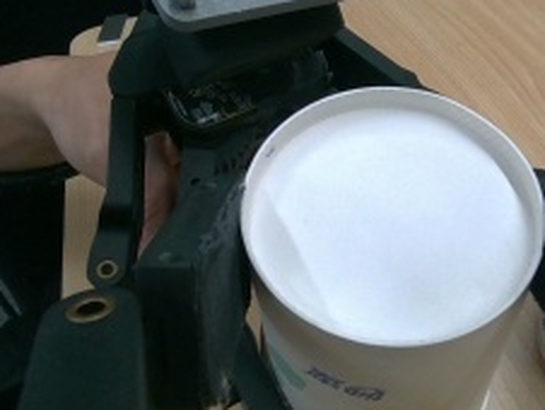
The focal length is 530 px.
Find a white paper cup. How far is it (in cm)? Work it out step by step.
Location: (394, 208)
Edge pixels: (259, 277), (531, 277)
Apparent size = 531 - 259 = 272 px
Real size ~ 4.0 cm
Depth = focal length * real size / apparent size = 530 * 4.0 / 272 = 7.8 cm
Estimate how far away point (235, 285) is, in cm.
8.4
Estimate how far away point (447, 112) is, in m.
0.10
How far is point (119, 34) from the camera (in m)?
0.48
